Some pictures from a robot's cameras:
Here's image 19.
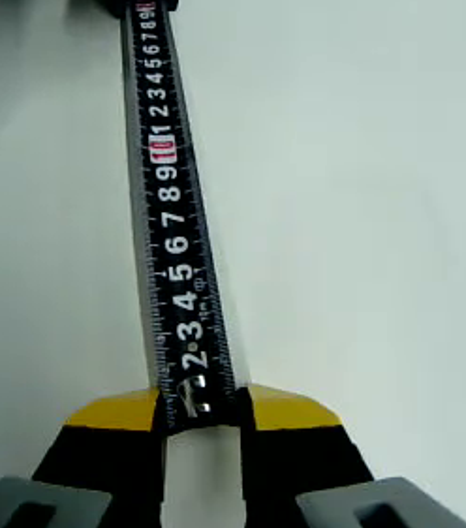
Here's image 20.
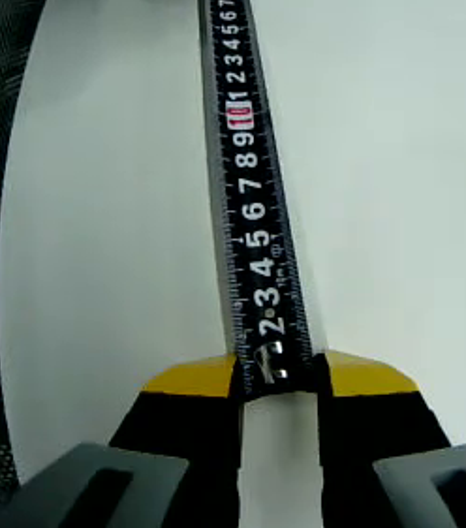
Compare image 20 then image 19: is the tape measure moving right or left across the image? left
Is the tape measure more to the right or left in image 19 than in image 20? left
